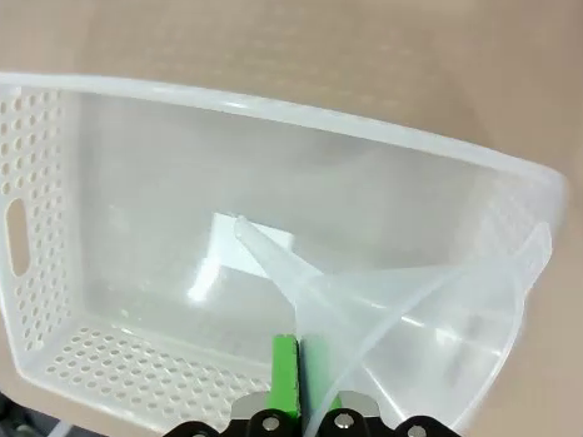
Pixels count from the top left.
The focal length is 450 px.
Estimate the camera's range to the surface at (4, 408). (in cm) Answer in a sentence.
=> From the viewpoint of this photo, the surface at (4, 408) is 178.5 cm away.
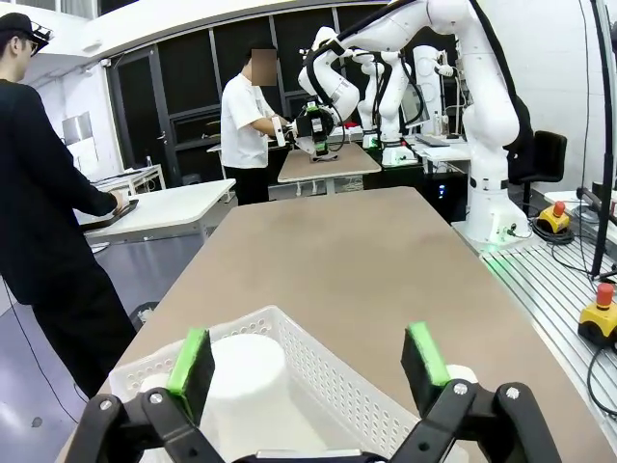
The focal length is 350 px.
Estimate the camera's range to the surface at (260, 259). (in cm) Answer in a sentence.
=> From the viewpoint of this photo, the surface at (260, 259) is 71.2 cm away.
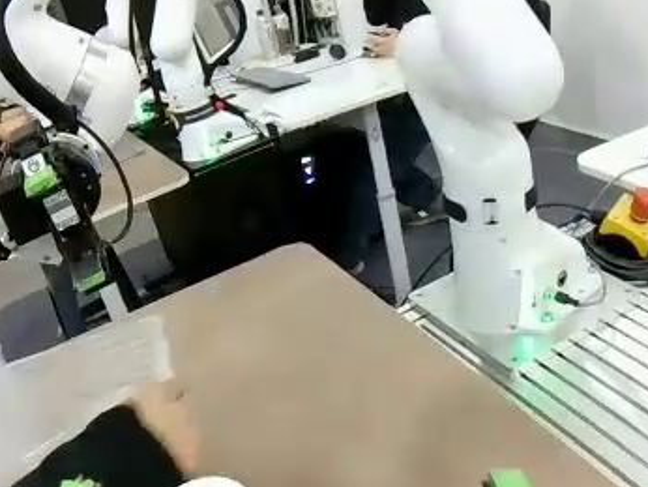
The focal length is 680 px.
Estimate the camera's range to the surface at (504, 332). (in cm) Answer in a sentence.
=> From the viewpoint of this photo, the surface at (504, 332) is 83.3 cm away.
